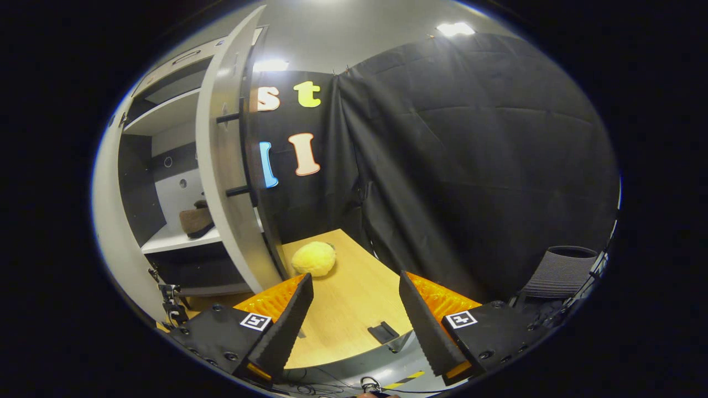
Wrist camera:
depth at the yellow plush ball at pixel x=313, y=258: 64.4 centimetres.
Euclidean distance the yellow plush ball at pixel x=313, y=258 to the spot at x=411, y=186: 59.9 centimetres.
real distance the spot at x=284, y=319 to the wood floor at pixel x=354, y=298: 53.1 centimetres.
